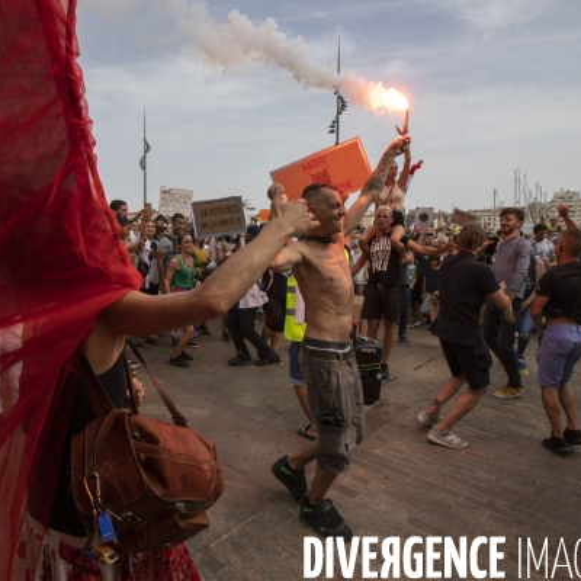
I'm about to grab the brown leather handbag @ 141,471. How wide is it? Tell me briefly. About 0.34 m across.
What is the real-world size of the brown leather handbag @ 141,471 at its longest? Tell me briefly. I'd say 0.49 m.
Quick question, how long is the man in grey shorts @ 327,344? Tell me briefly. around 1.67 m
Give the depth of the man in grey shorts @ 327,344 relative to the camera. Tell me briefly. The man in grey shorts @ 327,344 sits about 2.88 m away.
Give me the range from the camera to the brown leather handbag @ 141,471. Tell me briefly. 1.37 m.
